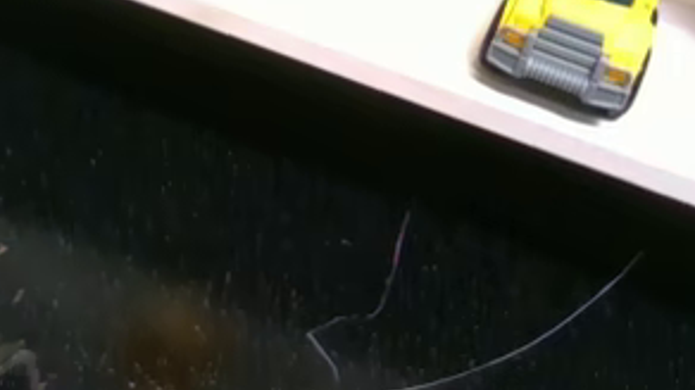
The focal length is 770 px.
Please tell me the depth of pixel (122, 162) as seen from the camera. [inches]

14.6

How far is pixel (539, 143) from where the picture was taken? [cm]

29.8

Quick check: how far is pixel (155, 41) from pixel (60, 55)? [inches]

2.3

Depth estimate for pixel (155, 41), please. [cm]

46.3

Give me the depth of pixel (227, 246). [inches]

13.5

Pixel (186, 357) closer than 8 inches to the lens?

No.

